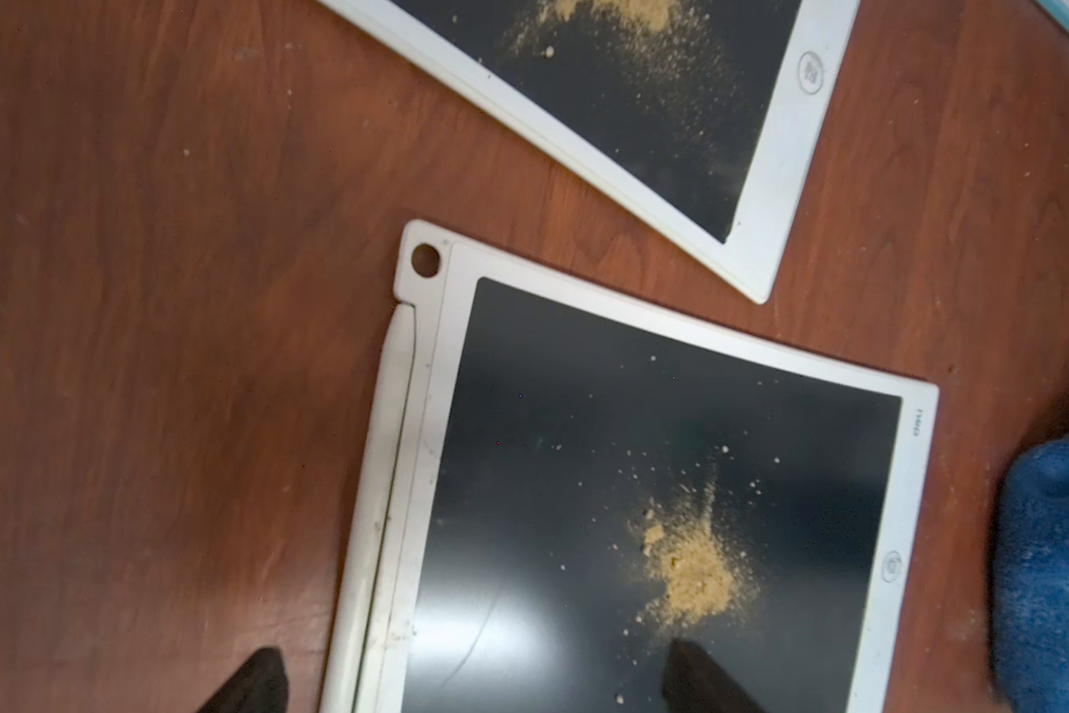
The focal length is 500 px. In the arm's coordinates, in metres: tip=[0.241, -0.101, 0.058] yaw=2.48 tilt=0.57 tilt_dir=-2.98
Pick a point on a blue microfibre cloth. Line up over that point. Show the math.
Blue microfibre cloth: at (1059, 632)
Where the gripper would land: (416, 568)
Error right in the image ≈ 0.299 m
Error up in the image ≈ -0.067 m
Image right, in the arm's axes = (cos(yaw), sin(yaw)) = (cos(2.48), sin(2.48)) = (-0.789, 0.614)
Image up, in the arm's axes = (-sin(yaw), cos(yaw)) = (-0.614, -0.789)
Move = error right · image right + error up · image up = 0.299 · (-0.789, 0.614) + (-0.067) · (-0.614, -0.789) = (-0.195, 0.236) m
New position = tip + move = (0.241, -0.101) + (-0.195, 0.236) = (0.046, 0.135) m
Length of the move = √((-0.195)² + 0.236²) = 0.306 m
Lined up before the move (within 0.02 m)? 0.306 ≥ 0.02, so no
